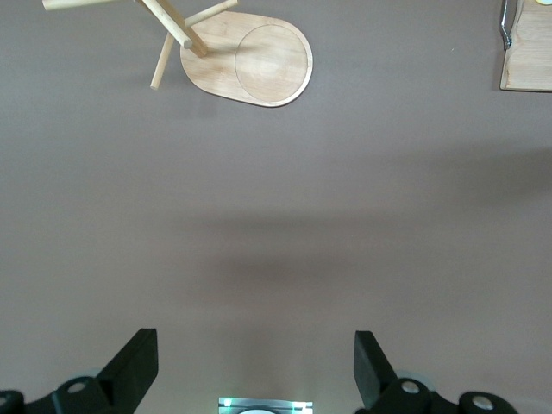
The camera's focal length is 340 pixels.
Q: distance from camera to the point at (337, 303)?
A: That's 63.6 centimeters.
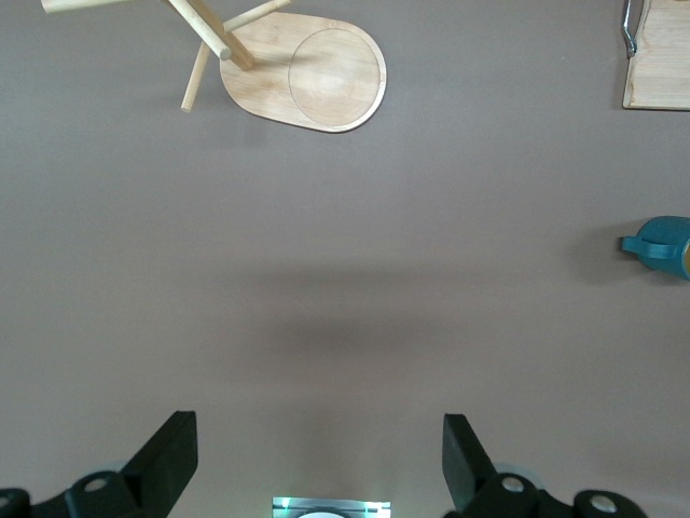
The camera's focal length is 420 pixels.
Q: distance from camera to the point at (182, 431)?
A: That's 13.8 centimeters.
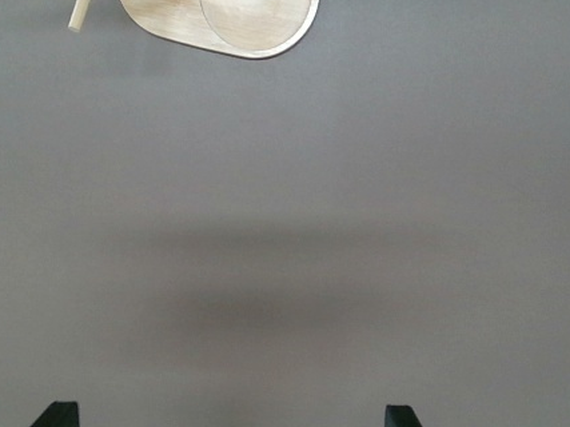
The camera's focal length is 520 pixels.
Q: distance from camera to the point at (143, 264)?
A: That's 61.2 centimeters.
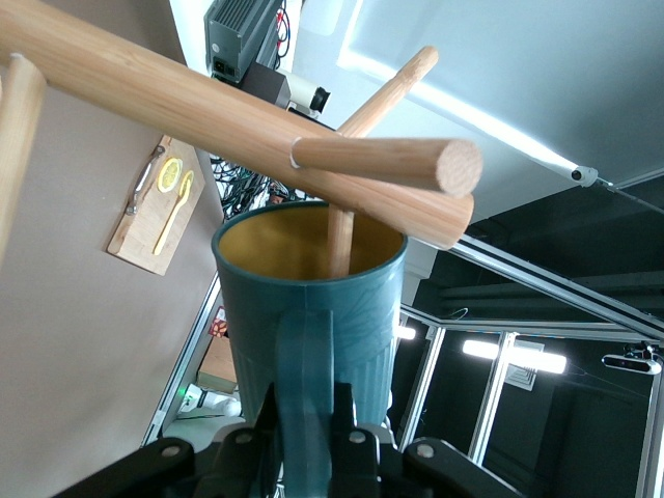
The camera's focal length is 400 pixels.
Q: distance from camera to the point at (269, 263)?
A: That's 19.1 centimeters.
